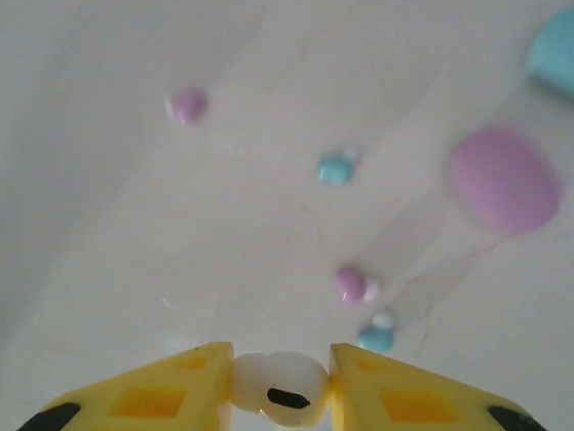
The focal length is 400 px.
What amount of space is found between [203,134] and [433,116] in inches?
5.81

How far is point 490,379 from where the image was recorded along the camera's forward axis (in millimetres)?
234

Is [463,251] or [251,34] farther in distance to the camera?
[251,34]

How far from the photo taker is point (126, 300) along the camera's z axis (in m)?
0.29

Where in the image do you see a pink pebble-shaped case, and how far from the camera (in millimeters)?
[505,179], 209 millimeters

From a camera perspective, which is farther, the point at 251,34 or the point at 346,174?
the point at 251,34

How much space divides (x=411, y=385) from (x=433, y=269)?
18.2cm

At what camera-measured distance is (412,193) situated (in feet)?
0.80

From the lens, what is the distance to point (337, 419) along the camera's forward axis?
8.5 cm

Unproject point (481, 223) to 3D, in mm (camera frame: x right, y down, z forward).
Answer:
(112, 4, 235)

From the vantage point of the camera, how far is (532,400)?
22.9 cm

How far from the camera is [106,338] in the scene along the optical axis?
0.964ft

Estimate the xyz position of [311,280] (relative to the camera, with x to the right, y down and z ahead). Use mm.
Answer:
(16, 42, 258)

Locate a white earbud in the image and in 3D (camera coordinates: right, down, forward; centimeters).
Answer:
[278, 385], at (-0.2, 3.4, 8.0)

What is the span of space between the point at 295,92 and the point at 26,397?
31.4 centimetres

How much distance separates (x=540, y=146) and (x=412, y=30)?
10.0 centimetres

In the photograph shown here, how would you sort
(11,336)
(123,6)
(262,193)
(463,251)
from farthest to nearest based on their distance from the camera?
(11,336) → (123,6) → (262,193) → (463,251)

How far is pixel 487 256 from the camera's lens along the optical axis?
0.23 metres

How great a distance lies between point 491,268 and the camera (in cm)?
23.3
